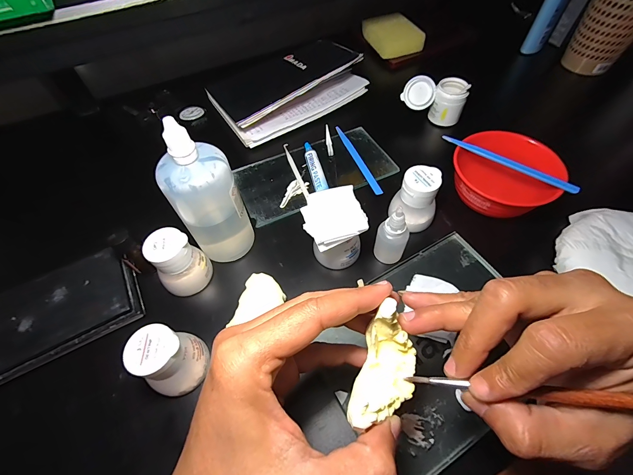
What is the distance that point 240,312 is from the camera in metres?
0.282

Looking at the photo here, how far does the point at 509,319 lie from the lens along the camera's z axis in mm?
152

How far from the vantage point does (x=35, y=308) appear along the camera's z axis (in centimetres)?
28.5

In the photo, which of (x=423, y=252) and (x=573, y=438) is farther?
(x=423, y=252)

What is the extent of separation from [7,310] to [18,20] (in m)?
0.256

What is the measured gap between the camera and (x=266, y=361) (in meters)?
0.138

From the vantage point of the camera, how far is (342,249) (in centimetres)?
30.1

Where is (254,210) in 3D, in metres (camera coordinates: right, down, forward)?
(-0.074, -0.032, 0.364)

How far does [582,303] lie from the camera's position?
0.494 feet

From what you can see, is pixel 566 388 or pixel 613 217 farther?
pixel 613 217

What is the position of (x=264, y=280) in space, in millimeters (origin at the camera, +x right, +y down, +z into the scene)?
(-51, 43, 298)

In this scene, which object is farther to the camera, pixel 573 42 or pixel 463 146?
pixel 573 42

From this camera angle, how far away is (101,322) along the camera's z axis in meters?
0.278

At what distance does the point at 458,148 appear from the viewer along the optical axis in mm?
344

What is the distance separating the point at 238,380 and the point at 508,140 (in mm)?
383

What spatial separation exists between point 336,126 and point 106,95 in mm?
394

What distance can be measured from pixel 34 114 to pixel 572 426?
31.56 inches

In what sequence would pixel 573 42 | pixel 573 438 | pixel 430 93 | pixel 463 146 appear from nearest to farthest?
pixel 573 438 < pixel 463 146 < pixel 430 93 < pixel 573 42

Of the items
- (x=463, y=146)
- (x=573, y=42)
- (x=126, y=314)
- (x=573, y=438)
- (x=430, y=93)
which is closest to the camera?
(x=573, y=438)

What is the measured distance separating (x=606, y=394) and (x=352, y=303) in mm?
123

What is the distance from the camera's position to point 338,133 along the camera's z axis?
434 mm

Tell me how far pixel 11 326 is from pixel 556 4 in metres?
0.821

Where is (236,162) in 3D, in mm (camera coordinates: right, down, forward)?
(-110, -104, 415)
